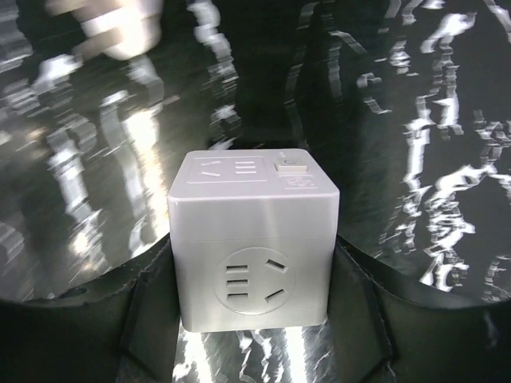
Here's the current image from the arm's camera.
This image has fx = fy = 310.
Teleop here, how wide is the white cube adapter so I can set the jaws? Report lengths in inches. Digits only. 2.3
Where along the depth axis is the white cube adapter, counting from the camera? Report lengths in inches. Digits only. 4.2
